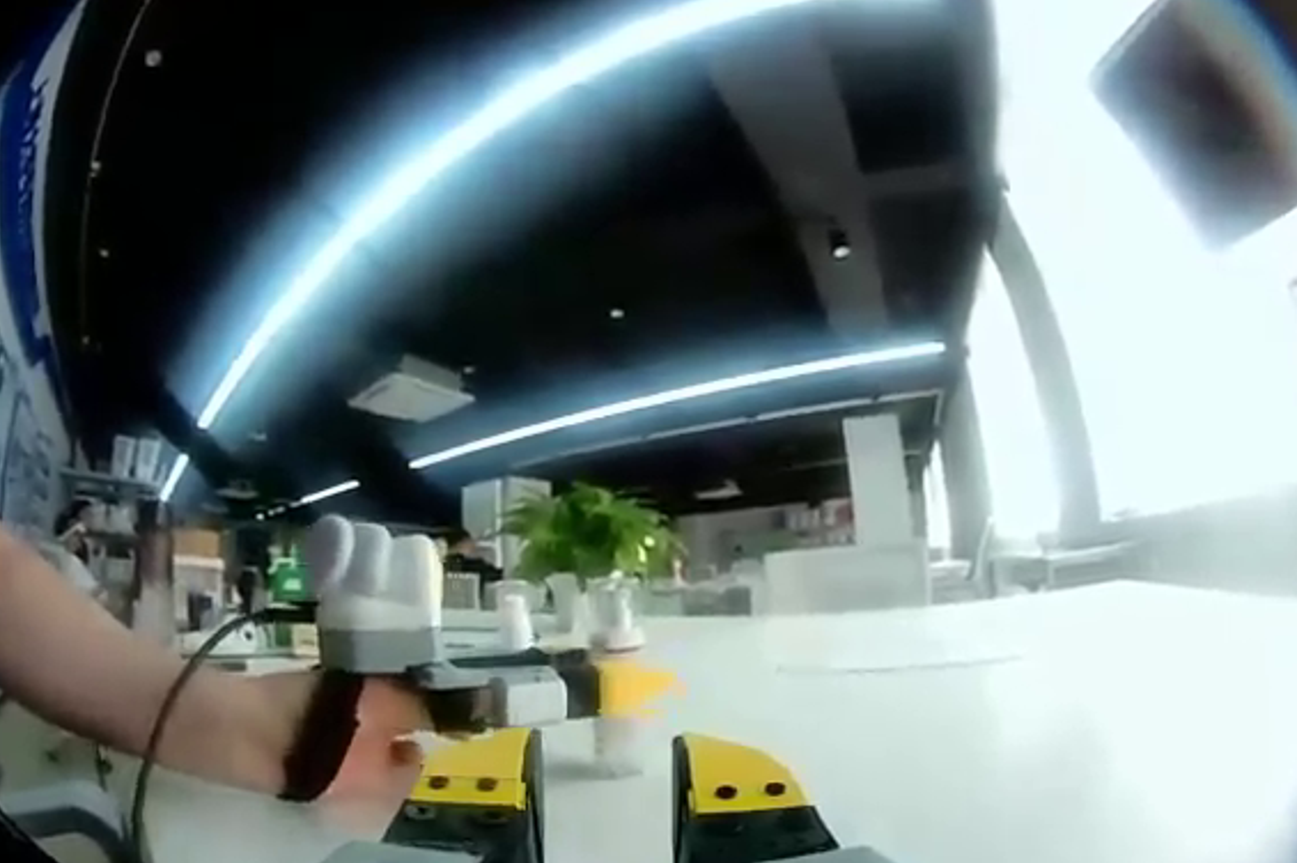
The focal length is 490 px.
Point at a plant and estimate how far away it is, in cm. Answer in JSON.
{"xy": [591, 533], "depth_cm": 96.2}
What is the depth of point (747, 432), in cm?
543.7
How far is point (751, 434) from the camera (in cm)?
545.6
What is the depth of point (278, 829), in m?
0.149
